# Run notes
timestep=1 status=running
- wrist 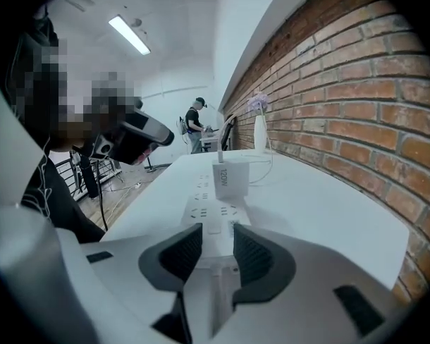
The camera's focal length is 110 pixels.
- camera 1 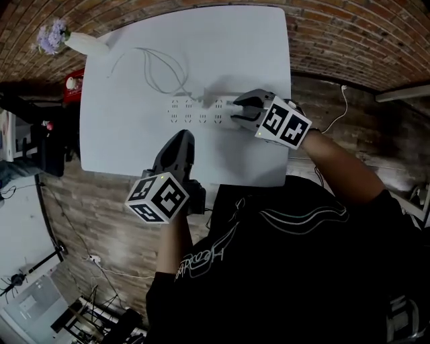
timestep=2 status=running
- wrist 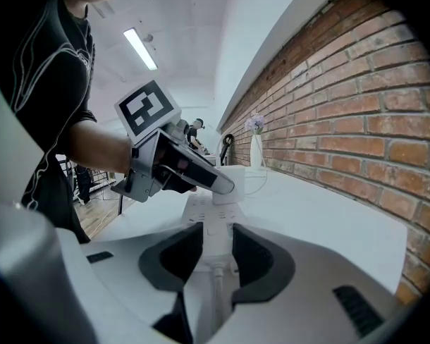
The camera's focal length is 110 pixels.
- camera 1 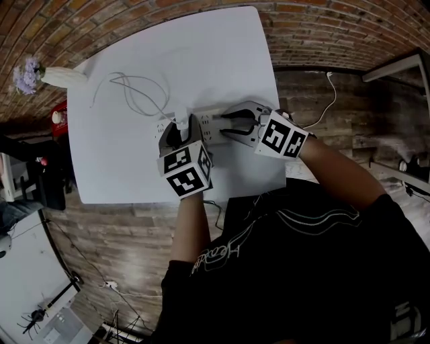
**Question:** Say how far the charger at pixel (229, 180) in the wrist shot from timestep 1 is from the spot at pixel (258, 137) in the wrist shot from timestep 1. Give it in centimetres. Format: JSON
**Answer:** {"value_cm": 50.6}

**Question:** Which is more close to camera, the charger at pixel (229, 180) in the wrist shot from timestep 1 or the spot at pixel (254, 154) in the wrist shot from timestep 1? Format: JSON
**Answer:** {"value": "charger at pixel (229, 180) in the wrist shot from timestep 1"}

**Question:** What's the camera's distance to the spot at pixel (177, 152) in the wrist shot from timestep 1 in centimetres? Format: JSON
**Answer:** {"value_cm": 286.9}

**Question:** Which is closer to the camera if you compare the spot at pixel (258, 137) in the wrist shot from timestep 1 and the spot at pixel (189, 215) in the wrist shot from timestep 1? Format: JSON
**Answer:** {"value": "spot at pixel (189, 215) in the wrist shot from timestep 1"}

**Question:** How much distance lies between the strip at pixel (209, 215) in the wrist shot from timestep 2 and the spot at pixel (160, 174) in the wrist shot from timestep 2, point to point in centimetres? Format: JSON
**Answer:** {"value_cm": 9.7}

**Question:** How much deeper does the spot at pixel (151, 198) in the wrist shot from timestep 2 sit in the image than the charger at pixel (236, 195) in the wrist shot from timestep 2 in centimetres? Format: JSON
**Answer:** {"value_cm": 10.4}

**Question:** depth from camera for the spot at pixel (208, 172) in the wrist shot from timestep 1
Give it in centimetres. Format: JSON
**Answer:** {"value_cm": 37.4}

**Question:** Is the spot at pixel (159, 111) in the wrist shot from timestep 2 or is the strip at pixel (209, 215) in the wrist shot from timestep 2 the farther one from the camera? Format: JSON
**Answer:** {"value": "strip at pixel (209, 215) in the wrist shot from timestep 2"}

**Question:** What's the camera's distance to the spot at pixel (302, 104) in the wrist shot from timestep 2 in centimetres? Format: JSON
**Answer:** {"value_cm": 33.6}

